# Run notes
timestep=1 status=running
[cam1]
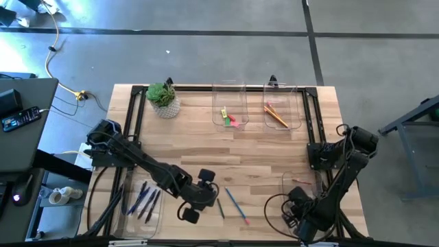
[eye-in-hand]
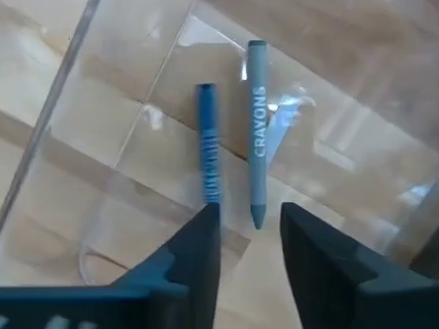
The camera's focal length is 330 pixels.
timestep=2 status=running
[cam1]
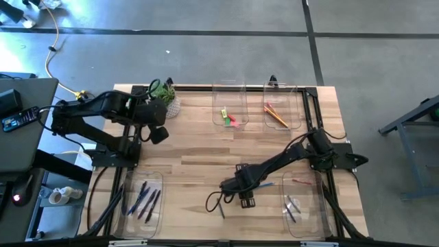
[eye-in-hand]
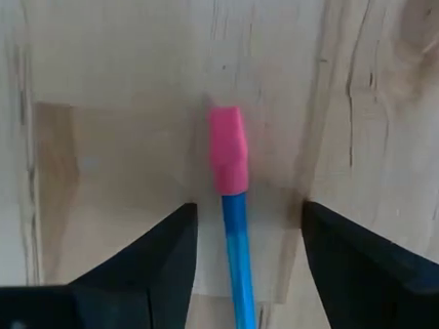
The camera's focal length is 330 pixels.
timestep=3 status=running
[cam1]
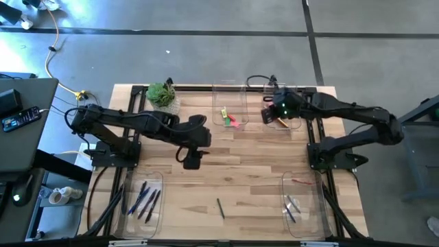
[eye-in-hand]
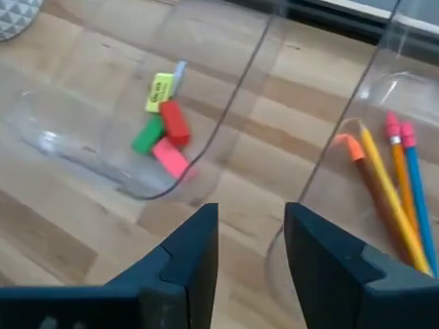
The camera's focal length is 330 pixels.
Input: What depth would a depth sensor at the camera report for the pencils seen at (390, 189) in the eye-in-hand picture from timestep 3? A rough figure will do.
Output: 29 centimetres
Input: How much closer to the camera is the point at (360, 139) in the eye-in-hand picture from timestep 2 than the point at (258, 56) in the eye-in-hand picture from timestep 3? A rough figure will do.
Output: 27 centimetres
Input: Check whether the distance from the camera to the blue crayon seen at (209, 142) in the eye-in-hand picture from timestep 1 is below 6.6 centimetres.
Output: No
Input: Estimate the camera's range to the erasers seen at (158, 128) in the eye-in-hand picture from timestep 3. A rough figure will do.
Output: 36 centimetres
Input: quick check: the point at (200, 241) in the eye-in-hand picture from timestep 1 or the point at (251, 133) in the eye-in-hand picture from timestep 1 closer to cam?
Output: The point at (200, 241) in the eye-in-hand picture from timestep 1
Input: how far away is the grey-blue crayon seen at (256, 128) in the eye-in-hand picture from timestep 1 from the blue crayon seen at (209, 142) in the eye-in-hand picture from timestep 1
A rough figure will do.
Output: 2 centimetres
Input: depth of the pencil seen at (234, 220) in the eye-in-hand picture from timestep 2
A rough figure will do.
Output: 10 centimetres
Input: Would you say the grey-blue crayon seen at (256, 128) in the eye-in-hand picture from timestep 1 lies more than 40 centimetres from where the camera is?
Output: No
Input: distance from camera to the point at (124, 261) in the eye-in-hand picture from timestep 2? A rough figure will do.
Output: 7 centimetres
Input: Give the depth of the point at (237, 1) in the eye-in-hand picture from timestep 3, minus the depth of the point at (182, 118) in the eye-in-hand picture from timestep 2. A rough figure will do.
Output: 30 centimetres
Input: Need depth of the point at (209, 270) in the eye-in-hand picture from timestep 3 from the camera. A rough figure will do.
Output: 8 centimetres
